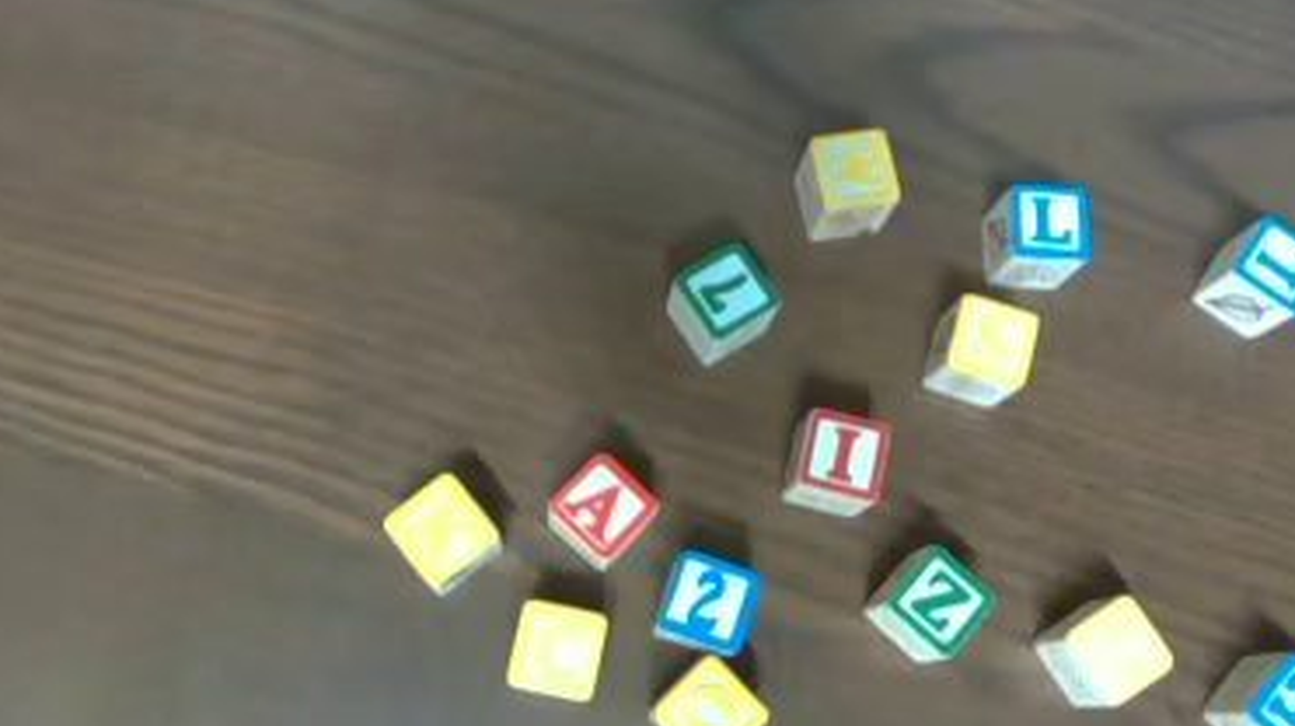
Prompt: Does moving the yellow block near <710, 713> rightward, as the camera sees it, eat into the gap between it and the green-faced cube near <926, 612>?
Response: yes

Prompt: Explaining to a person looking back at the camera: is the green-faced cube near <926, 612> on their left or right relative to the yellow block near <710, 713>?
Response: left

